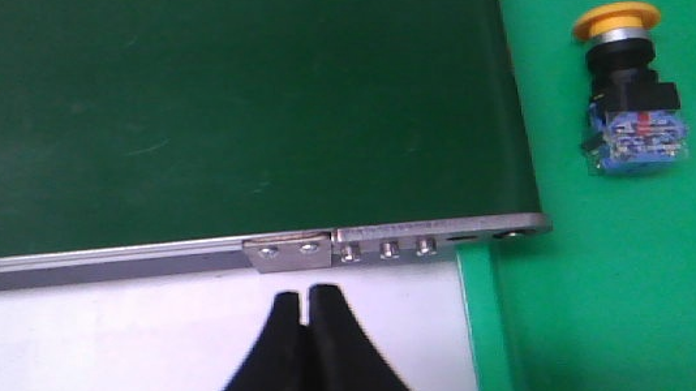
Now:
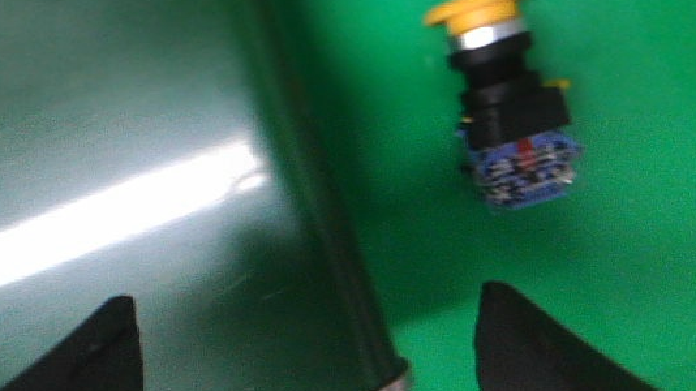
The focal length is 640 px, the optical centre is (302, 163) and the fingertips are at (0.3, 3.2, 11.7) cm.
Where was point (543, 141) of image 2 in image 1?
[658, 117]
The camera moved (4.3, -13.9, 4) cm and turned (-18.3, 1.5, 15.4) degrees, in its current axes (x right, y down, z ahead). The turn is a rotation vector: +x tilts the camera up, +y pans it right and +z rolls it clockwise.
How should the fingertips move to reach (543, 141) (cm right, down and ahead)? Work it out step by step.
In image 1: (658, 117)
Lens distortion: small
With the camera's turn undone = (658, 117) rotated by (18.3, -1.5, -15.4) degrees = (616, -200)
Parallax in y = -200 − 141 = -341 px
Pixels from centre = -200 − 163 = -363 px
Depth = (focal length × move down − pixels from centre × move ahead) ÷ parallax = (640 × (-13.9) − (-363) × 4) ÷ (-341) = (-8896 − (-1452)) ÷ (-341) = -7444 ÷ (-341) = 21.8 cm
Right of the camera = (x − centre x) × depth ÷ focal length = (543 − 302) × 21.8 ÷ 640 = 8.2 cm
Down from the camera = (y − centre y) × depth ÷ focal length = (141 − 163) × 21.8 ÷ 640 = -0.7 cm
From the fingertips = (right, down, depth) − fingertips = (8.2, -0.7, 21.8) − (0.3, 3.2, 11.7) = (7.9, -3.9, 10.1) cm
Between the fingers? no
